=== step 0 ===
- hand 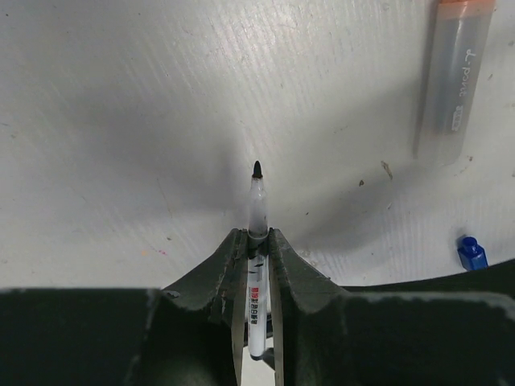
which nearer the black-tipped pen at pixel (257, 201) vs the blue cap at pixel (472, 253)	black-tipped pen
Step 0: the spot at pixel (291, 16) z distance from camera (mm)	129
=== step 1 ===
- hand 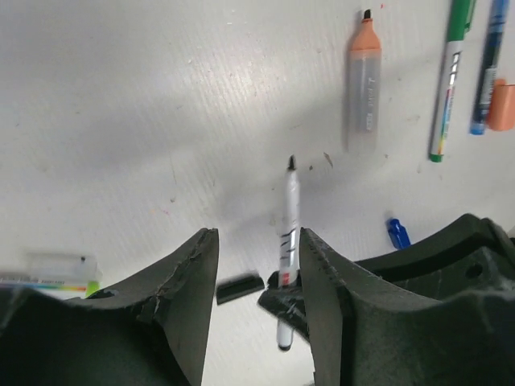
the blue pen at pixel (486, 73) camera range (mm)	271
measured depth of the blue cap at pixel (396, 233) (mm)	294
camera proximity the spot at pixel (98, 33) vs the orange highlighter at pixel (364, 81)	spot at pixel (98, 33)
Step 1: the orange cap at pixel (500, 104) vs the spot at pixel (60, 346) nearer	spot at pixel (60, 346)
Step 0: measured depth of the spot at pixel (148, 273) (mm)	175
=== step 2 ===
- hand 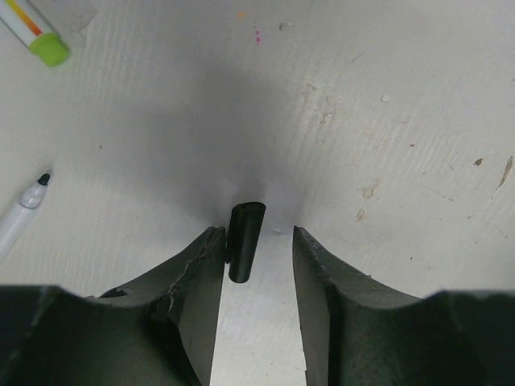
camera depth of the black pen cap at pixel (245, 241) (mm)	148
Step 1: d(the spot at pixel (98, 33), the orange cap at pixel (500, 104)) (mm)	324
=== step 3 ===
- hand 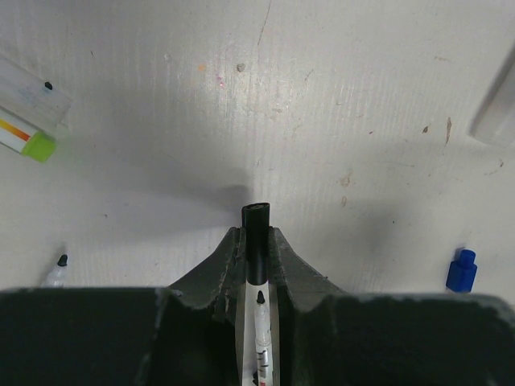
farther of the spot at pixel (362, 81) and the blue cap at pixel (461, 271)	blue cap at pixel (461, 271)
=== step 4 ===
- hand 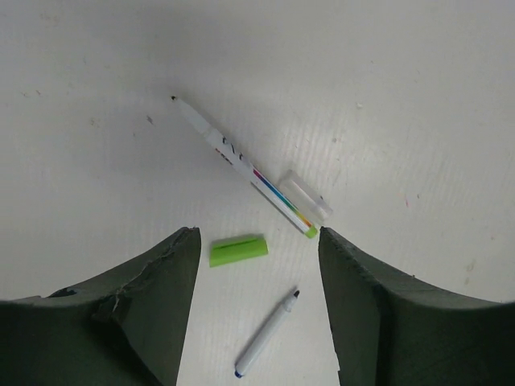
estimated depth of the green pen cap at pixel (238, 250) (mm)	219
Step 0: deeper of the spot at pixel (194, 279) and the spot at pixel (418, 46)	spot at pixel (418, 46)
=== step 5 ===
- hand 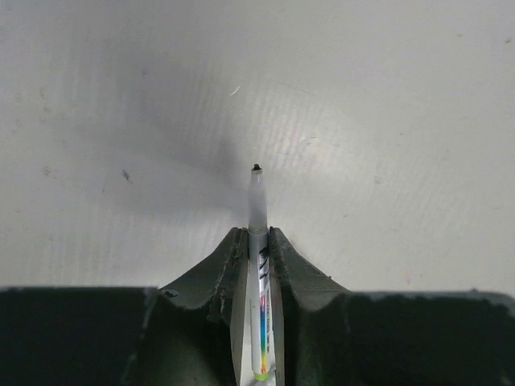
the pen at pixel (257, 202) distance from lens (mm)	136
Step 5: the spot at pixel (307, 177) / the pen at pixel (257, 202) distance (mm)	46
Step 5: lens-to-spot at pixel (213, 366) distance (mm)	65
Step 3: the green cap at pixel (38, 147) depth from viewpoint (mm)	117
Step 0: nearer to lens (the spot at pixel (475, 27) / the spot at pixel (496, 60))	spot at pixel (475, 27)
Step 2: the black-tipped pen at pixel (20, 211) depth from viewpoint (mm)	136
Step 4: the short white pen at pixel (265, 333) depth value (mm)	244
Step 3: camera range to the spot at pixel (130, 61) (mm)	122
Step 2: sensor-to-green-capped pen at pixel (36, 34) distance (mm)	107
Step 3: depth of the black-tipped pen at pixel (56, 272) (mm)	141
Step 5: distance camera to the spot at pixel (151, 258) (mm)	171
